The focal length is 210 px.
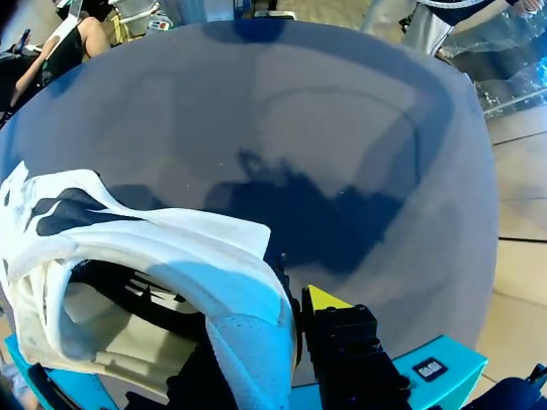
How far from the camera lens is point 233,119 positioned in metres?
0.268

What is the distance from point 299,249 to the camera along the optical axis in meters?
0.270

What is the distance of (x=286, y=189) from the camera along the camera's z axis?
271 millimetres

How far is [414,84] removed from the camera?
0.300 meters

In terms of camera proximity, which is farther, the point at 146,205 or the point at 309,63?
the point at 309,63

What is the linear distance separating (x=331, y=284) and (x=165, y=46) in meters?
0.469

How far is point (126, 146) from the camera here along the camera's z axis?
0.829ft

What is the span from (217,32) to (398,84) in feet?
1.099

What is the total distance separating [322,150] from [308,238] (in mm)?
119

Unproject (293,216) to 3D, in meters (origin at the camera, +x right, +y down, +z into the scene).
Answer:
(0.026, 0.015, 0.271)

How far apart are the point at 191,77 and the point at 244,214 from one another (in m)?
0.222

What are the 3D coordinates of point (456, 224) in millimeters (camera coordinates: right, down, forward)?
(348, 39, 297)

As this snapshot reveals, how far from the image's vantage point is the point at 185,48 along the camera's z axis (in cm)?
26.4

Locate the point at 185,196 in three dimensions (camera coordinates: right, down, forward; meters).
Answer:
(-0.113, -0.011, 0.259)

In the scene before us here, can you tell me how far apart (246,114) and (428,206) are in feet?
1.058

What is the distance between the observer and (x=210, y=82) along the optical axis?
0.266m

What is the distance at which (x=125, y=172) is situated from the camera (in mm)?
252

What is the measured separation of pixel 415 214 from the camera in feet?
0.945

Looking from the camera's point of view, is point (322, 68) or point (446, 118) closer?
point (322, 68)

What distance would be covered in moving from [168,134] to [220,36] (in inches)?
7.57

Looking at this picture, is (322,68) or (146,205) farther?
(322,68)
